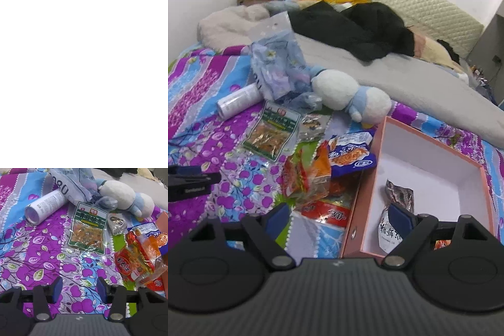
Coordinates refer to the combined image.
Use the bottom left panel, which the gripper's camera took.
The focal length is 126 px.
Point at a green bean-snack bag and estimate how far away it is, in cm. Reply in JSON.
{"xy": [89, 227], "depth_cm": 34.8}
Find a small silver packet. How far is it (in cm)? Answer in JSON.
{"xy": [117, 222], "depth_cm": 36.4}
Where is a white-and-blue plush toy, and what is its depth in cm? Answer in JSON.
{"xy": [126, 196], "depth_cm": 38.7}
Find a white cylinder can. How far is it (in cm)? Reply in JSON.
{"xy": [45, 207], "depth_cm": 29.8}
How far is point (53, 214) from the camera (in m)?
0.358
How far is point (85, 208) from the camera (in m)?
0.341
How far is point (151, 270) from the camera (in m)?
0.248
